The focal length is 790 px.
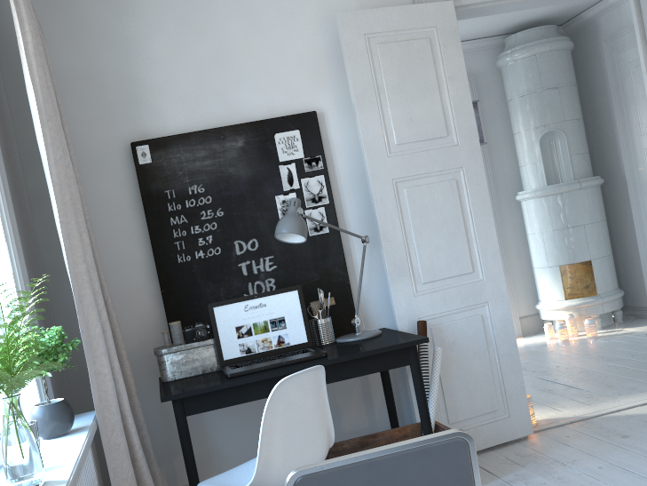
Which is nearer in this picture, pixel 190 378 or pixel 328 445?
pixel 328 445

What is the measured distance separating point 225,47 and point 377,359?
5.83 feet

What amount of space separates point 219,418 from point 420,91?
6.42ft

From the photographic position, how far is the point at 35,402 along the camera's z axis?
9.55 ft

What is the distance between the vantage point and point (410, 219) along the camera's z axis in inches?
159

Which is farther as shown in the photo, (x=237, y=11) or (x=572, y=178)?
(x=572, y=178)

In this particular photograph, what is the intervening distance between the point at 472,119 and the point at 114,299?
2.07 metres

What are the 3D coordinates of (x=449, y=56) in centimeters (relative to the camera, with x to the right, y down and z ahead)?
(65, -97, 419)

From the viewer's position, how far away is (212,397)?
3.22 m

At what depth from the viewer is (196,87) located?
13.1ft

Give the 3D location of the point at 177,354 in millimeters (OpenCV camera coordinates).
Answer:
(-665, 511, 3547)

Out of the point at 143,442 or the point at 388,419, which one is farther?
the point at 388,419

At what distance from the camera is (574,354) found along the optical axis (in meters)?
6.21

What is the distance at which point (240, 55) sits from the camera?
13.3 ft

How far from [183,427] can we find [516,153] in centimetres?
531

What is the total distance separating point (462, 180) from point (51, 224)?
2.10 metres

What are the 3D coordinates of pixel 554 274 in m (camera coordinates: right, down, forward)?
(2.06, 0.29, 7.16)

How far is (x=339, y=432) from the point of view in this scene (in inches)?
160

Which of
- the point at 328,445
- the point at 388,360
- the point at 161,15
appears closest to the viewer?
the point at 328,445

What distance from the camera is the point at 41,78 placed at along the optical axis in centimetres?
305

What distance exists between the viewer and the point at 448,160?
4147 millimetres

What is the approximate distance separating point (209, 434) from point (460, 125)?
206 centimetres

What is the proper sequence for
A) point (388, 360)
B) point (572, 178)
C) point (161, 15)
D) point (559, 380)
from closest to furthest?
point (388, 360), point (161, 15), point (559, 380), point (572, 178)
